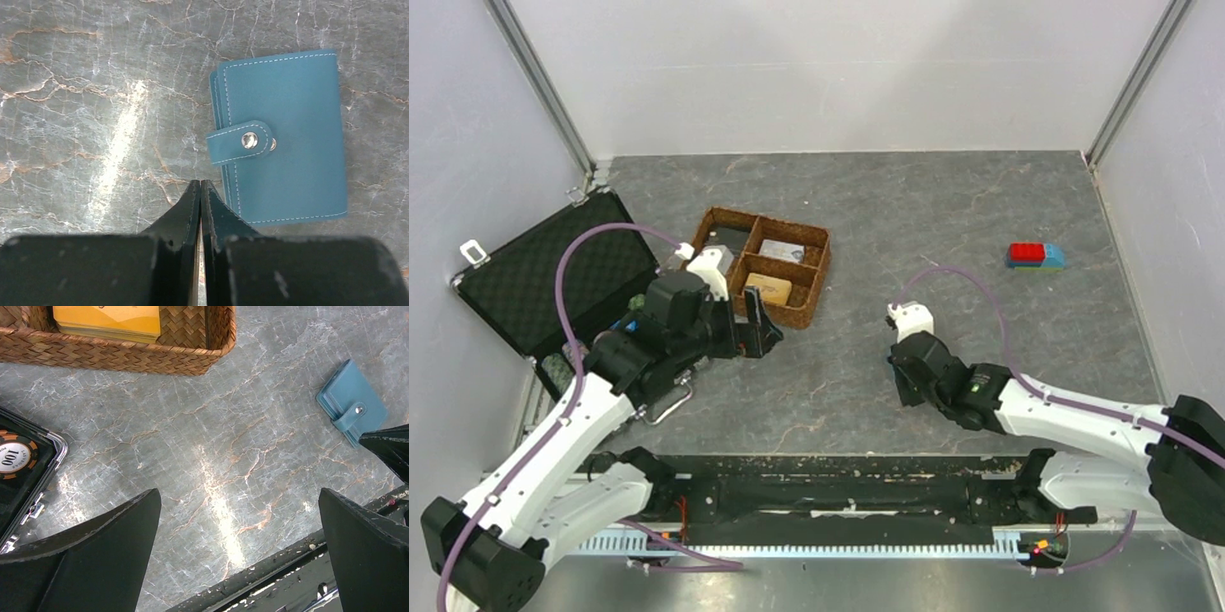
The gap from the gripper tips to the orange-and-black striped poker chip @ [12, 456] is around 19.7 cm.
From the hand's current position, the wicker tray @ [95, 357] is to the left.
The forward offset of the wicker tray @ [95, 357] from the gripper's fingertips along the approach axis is 13.0 cm.
